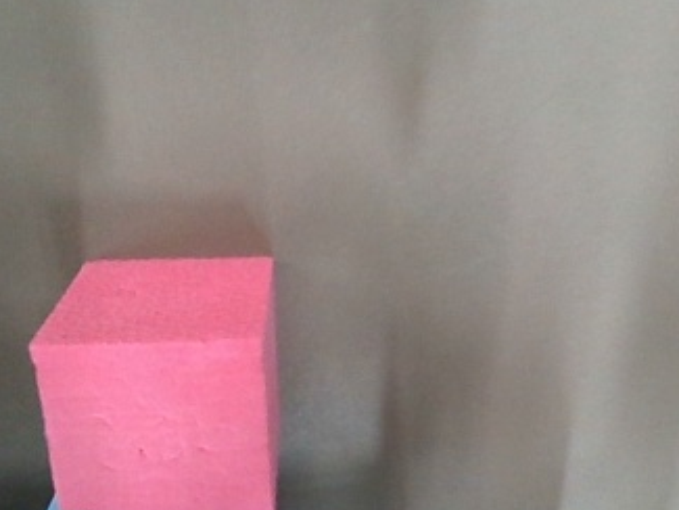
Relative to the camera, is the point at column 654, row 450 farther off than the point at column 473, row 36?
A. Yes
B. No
A. Yes

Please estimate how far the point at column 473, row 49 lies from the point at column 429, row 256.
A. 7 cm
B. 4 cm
A. 7 cm

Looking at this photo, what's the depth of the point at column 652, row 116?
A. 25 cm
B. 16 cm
A. 25 cm

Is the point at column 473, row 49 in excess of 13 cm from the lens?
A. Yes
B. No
A. Yes

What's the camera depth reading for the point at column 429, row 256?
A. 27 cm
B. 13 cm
A. 27 cm

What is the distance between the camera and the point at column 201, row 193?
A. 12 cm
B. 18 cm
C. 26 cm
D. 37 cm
C. 26 cm

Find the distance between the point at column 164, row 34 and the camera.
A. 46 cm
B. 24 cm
B. 24 cm

